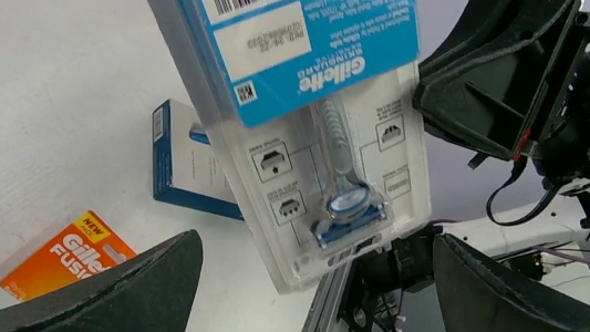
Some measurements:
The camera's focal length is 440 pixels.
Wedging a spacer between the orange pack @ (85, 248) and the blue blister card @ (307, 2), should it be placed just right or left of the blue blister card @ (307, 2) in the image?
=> Left.
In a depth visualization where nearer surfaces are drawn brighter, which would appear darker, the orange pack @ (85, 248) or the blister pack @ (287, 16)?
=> The orange pack.
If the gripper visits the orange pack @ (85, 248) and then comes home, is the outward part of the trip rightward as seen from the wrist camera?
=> No.
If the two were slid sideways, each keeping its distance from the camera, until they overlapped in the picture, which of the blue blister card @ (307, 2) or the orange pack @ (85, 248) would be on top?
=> The blue blister card.
